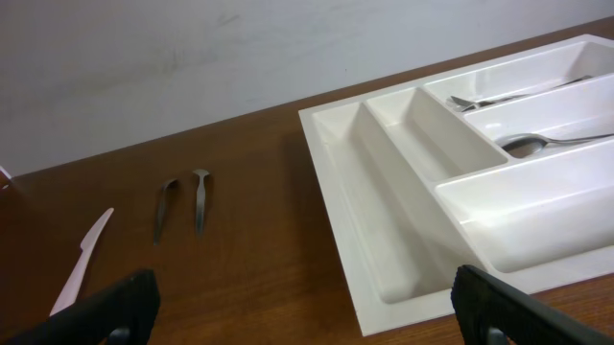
Pushing the metal utensil near <199, 172> rightward: does that bring it nearer the image centre?
Answer: yes
Suppose this picture is shown in a mirrored, selfie-style preview. Does the spoon near <525, 144> appear on the left or right side of the metal utensil near <199, 172>?
Answer: left
To put the spoon near <525, 144> on the opposite side of the pale pink knife near <69, 292> in the camera's view, should it be moved right or left?
Answer: left
Suppose the pale pink knife near <69, 292> gets flicked horizontally so it crosses the whole picture before leaving. Does it go right or left?
Answer: right
